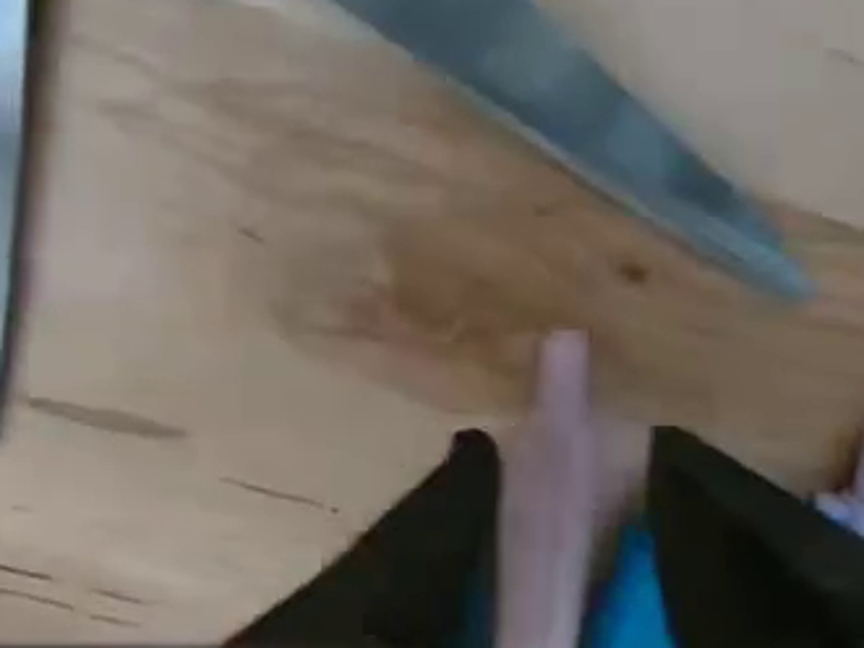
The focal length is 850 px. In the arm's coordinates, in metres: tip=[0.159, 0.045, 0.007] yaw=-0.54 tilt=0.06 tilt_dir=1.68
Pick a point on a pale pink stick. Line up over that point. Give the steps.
Pale pink stick: pixel (559, 401)
Where the gripper would land: (571, 414)
Error right in the picture ≈ -0.001 m
Error up in the picture ≈ 0.002 m
Picture right, in the arm's axes = (cos(yaw), sin(yaw)) = (cos(-0.54), sin(-0.54)) = (0.858, -0.514)
Picture up, in the arm's axes = (-sin(yaw), cos(yaw)) = (0.514, 0.858)
Move = error right × picture right + error up × picture up = -0.001 × (0.858, -0.514) + 0.002 × (0.514, 0.858) = (0.000, 0.002) m
Target = tip + move = (0.159, 0.045) + (0.000, 0.002) = (0.159, 0.047) m
Distance to move = √(0.000² + 0.002²) = 0.002 m
Lined up before moving (within 0.02 m)? 0.002 < 0.02, so yes
